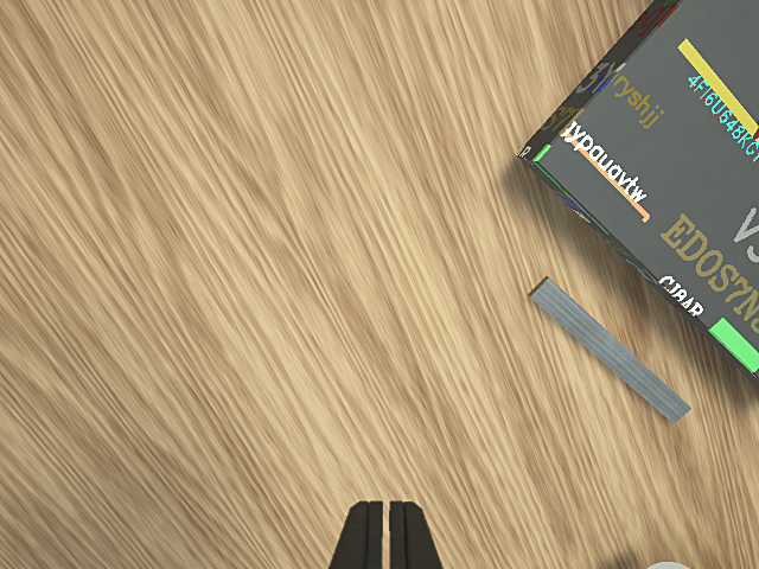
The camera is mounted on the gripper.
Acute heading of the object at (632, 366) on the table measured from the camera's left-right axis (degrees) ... 41 degrees
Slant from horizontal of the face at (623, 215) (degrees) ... 0 degrees
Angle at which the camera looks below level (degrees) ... 69 degrees
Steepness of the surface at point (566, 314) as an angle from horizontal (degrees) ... 0 degrees
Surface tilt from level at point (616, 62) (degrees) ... 89 degrees
